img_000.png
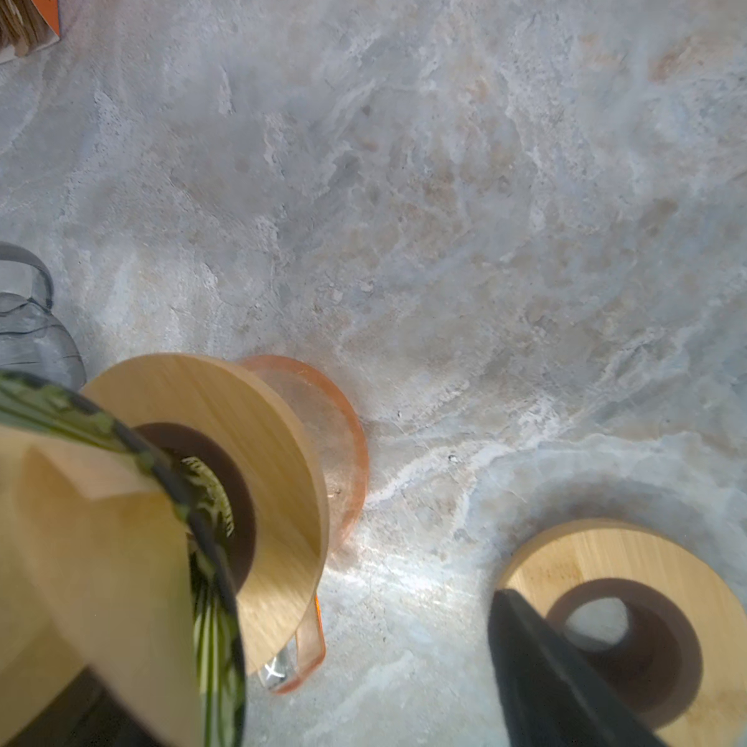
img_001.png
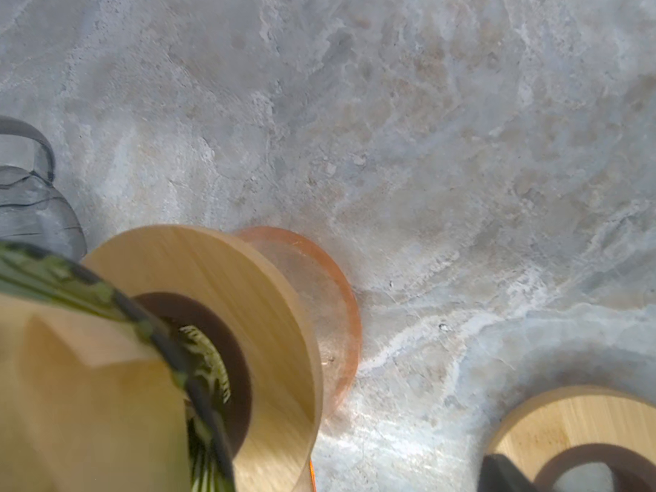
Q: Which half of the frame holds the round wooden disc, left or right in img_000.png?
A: right
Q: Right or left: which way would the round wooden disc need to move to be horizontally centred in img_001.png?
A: left
